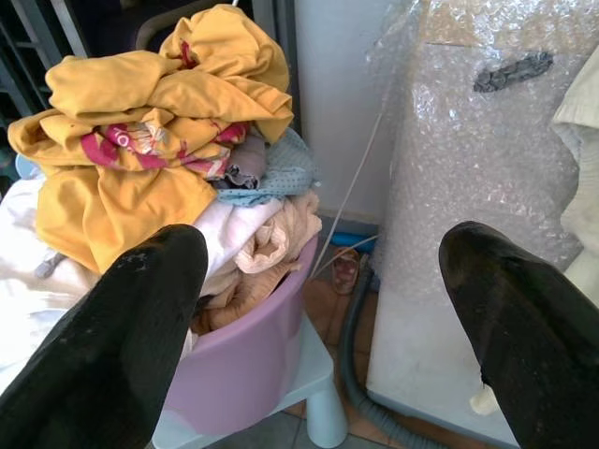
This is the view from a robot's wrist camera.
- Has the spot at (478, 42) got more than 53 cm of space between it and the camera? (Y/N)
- N
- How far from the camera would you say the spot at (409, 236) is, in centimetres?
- Approximately 43.7 cm.
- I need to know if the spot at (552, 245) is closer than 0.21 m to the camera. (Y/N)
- N
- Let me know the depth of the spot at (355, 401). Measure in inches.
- Estimated at 34.1 in.
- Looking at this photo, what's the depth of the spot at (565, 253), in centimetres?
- Looks like 35.7 cm.
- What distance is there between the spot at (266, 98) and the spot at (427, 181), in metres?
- Close to 0.182 m.
